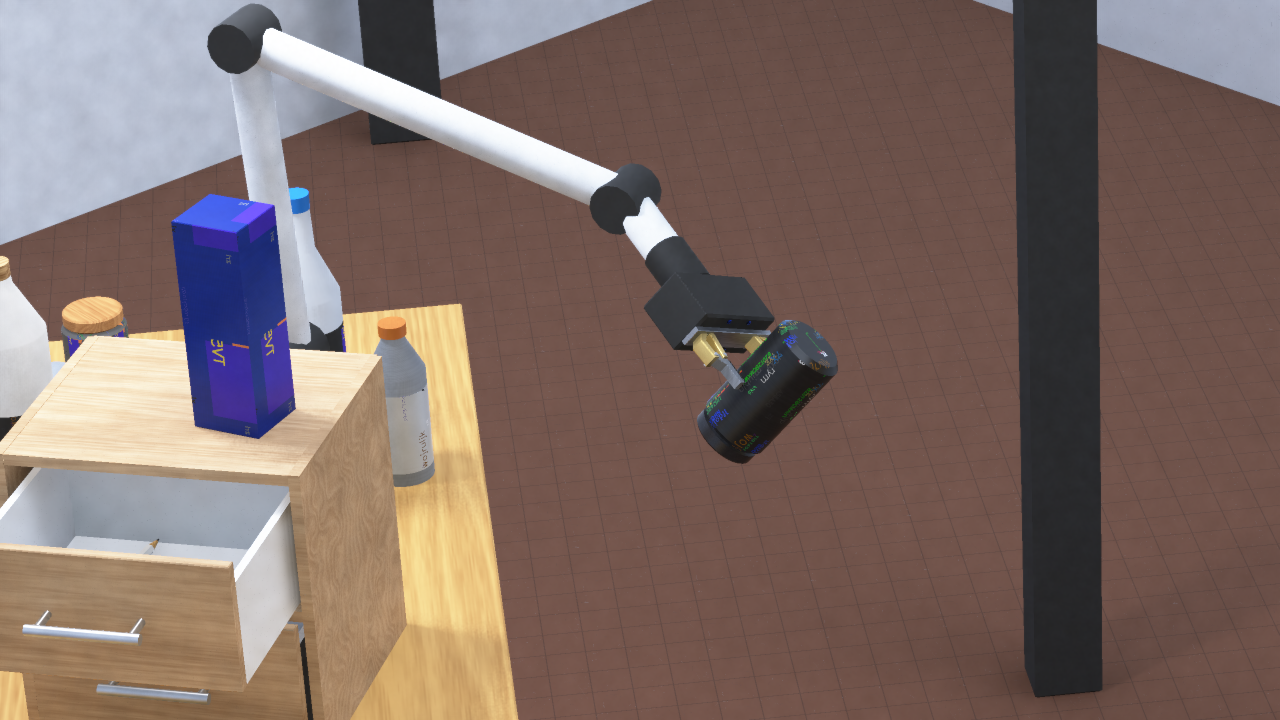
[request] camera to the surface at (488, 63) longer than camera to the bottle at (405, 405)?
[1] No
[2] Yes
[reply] 2
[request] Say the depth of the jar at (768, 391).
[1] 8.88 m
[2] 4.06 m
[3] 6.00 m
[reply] 2
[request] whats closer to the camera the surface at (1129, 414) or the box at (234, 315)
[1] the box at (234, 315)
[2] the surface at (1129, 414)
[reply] 1
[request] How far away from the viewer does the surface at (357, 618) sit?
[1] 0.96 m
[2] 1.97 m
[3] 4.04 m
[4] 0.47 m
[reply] 3
